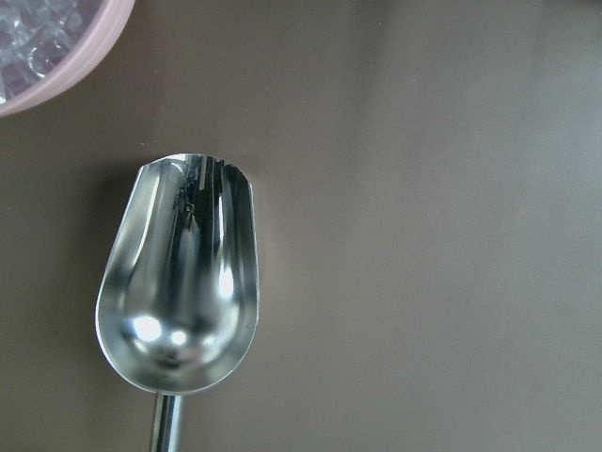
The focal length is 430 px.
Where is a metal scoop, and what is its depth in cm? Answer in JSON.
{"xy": [179, 301], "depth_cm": 27.9}
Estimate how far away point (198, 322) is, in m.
0.284
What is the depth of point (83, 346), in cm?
30.8
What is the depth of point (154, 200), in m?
0.272
